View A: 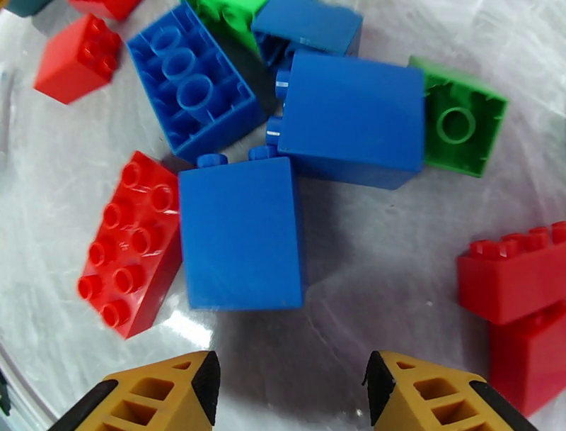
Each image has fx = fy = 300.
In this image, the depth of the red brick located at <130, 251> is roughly 9.3 centimetres.
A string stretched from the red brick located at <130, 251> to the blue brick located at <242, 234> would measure 4.8 centimetres.
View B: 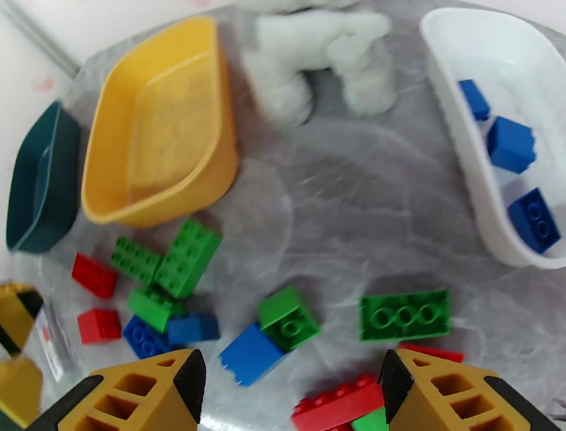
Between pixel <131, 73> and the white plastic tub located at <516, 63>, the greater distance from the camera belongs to pixel <131, 73>.
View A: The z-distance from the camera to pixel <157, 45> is 9.3 centimetres.
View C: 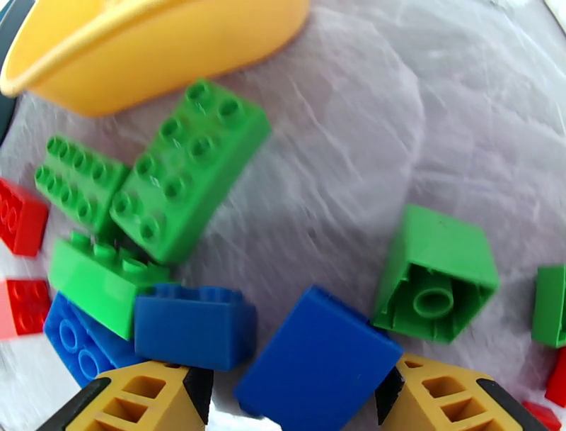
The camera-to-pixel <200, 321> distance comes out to 7.6 centimetres.
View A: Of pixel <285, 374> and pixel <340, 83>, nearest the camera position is pixel <340, 83>.
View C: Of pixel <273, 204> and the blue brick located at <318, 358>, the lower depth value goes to the blue brick located at <318, 358>.
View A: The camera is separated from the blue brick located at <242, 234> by 7.6 centimetres.
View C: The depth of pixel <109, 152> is 12.4 centimetres.
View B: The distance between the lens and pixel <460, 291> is 19.3 centimetres.
